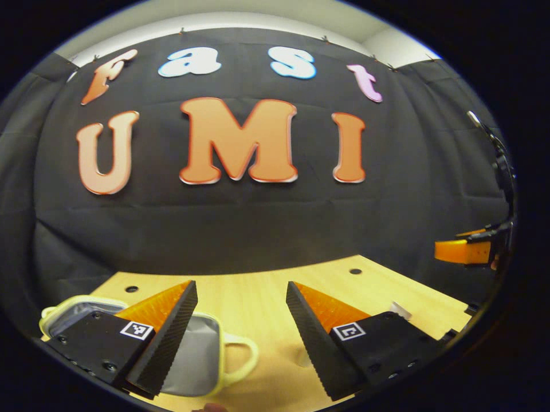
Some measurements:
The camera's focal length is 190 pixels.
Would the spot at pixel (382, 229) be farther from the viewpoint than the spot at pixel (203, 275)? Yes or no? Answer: yes
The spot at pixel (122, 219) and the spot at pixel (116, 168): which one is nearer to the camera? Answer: the spot at pixel (116, 168)
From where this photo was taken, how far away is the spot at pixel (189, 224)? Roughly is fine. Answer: about 58 centimeters
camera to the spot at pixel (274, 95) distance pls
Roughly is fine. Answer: about 51 centimeters
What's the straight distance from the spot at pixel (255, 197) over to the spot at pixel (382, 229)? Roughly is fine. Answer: about 65 centimeters
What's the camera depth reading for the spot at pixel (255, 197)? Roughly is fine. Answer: about 60 centimeters
